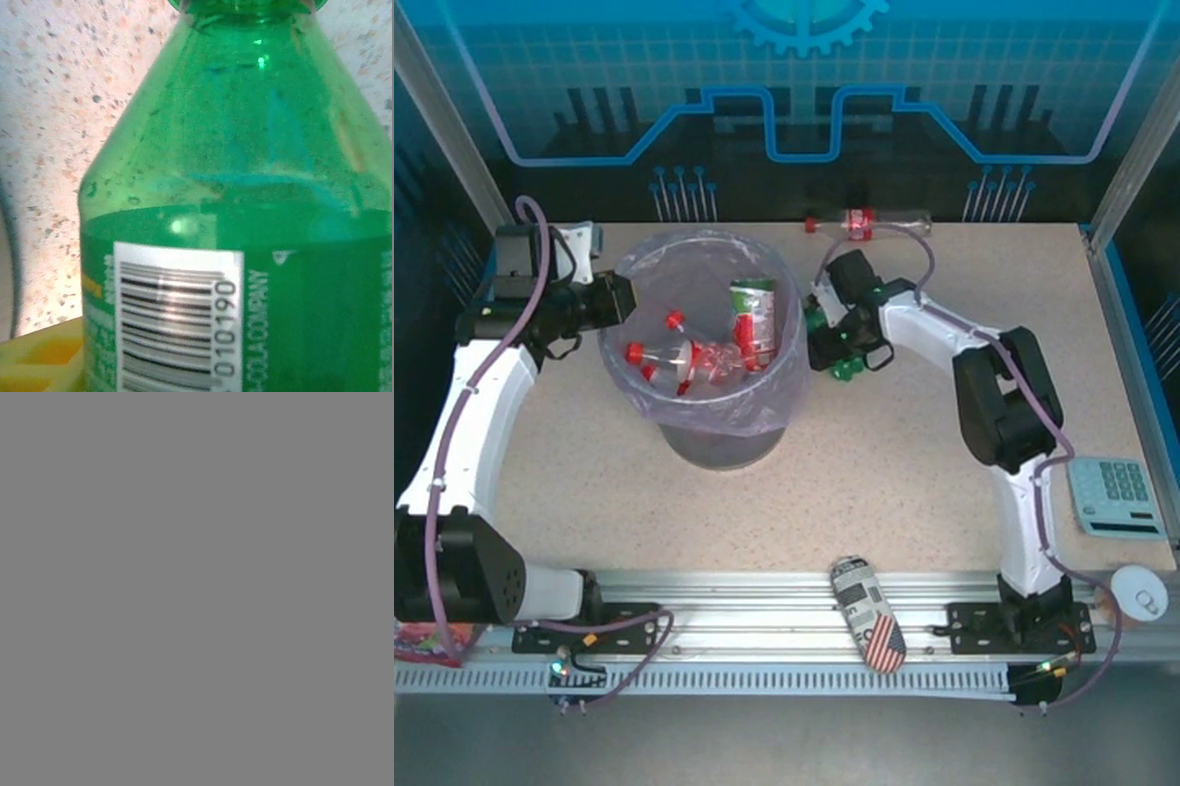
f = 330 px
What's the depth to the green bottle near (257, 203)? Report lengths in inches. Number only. 1.8
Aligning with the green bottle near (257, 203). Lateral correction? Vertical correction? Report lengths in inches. right: 0.0 and up: 2.0
